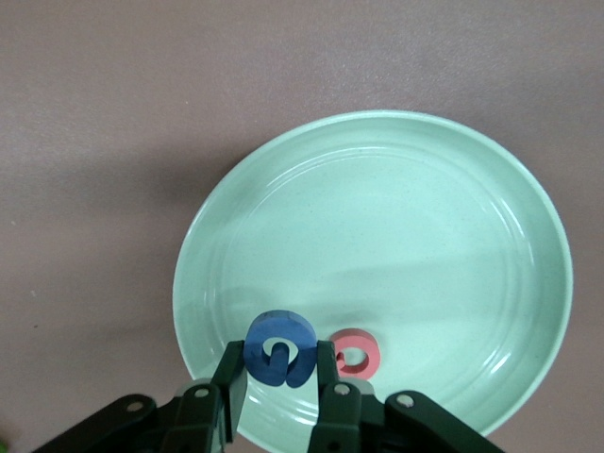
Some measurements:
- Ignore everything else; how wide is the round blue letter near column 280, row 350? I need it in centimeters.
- Looks like 2.9 centimeters.
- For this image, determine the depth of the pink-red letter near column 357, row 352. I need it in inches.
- Somewhere near 8.1 inches.
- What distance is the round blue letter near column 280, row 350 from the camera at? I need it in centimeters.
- It's 15.0 centimeters away.
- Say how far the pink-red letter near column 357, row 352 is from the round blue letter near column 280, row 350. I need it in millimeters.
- 72 millimeters
